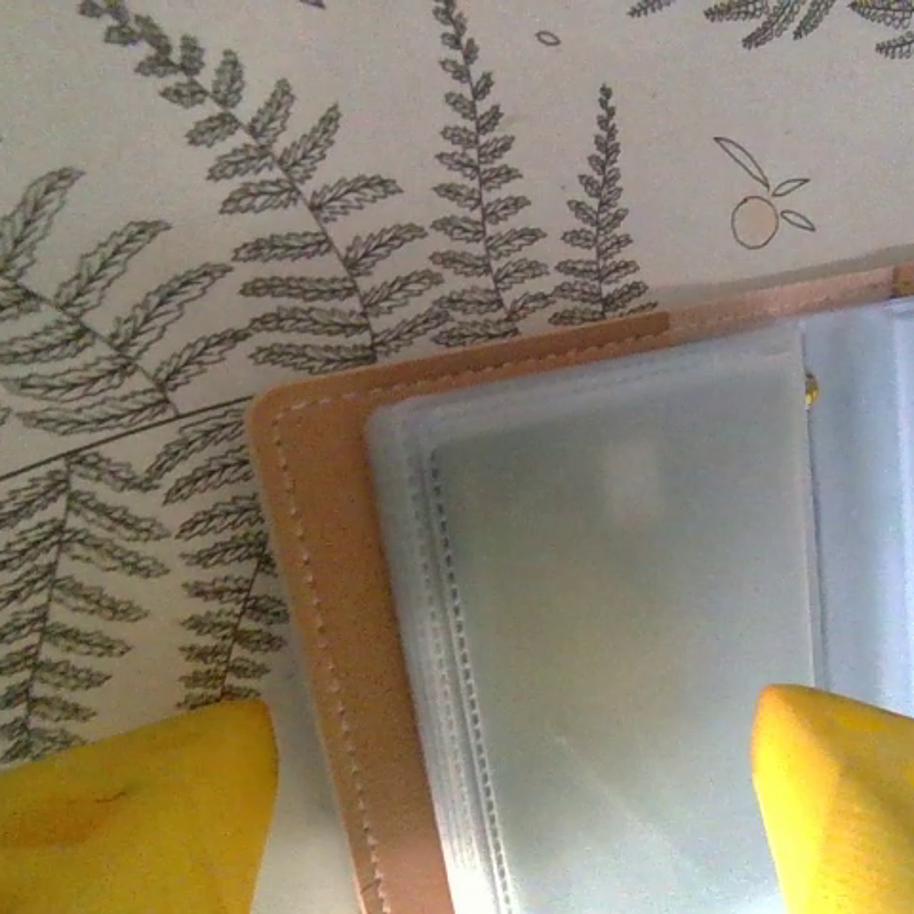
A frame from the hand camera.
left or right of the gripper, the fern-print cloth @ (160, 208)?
Easy: left.
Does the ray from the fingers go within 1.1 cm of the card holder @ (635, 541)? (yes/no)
no
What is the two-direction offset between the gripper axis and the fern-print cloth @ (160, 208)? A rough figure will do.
It's 4 cm to the left and 6 cm up in the gripper's frame.
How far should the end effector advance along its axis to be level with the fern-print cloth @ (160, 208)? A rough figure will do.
Close to 2 cm.
